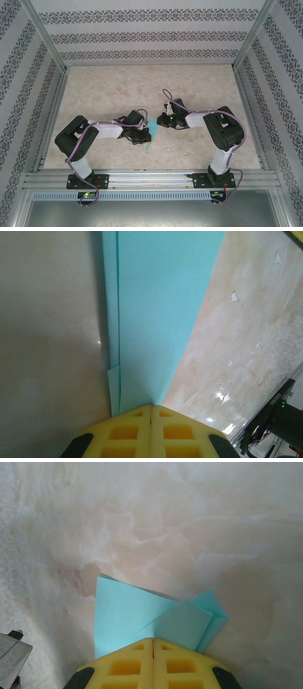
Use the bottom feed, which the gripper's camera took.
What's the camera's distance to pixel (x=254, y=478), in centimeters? 5.8 centimeters or so.
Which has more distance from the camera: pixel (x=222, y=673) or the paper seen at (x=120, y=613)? I'd go with the paper seen at (x=120, y=613).
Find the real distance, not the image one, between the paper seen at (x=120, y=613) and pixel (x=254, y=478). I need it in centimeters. The distance is about 9.1 centimeters.
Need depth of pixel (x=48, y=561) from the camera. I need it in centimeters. It's about 18.6 centimeters away.
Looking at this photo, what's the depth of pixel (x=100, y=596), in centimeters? 12.6 centimeters.
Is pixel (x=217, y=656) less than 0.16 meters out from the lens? Yes
